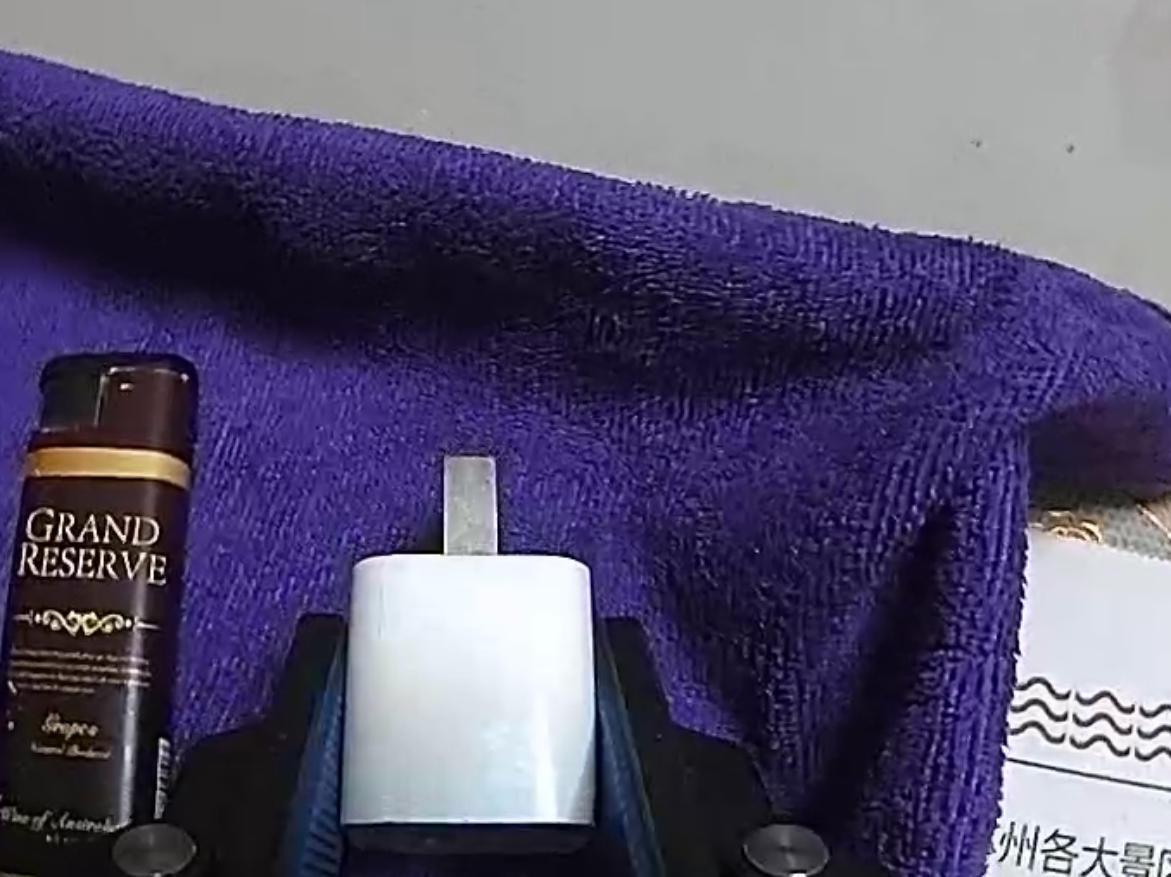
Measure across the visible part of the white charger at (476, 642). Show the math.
Physical span: about 2.5 cm
Edge pixels: (348, 642), (593, 642)
Apparent span = 593 - 348 = 245 px
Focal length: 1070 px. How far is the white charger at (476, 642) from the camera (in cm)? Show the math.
Depth = focal length * physical span / apparent span = 1070 * 2.5 / 245 = 10.9 cm
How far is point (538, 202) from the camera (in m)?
0.124
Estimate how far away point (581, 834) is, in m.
0.097
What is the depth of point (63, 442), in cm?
13.3
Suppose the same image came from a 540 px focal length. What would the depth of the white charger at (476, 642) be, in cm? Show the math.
Depth = focal length * physical span / apparent span = 540 * 2.5 / 245 = 5.5 cm
